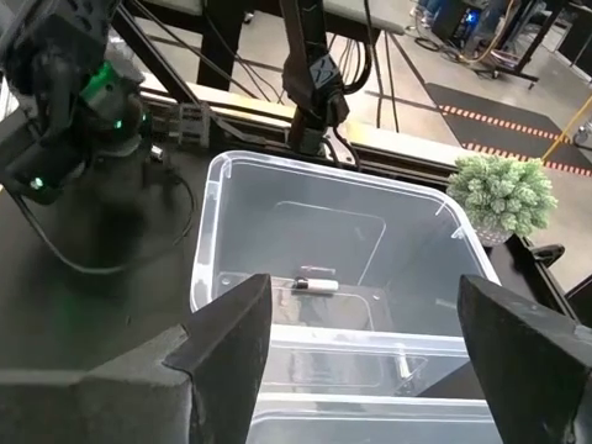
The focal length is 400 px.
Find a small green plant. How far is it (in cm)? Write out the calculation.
Position in the image: (500, 186)
Edges: (447, 190), (555, 199)
Apparent span = √((555 − 447)² + (199 − 190)²) = 108 px
Real span ≈ 15.1 cm
Distance from the camera = focal length × real span / apparent span = 400 × 15.1 / 108 = 55.9 cm
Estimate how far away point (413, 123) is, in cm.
294.0
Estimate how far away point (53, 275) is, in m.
0.385
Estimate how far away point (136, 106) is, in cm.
36.3
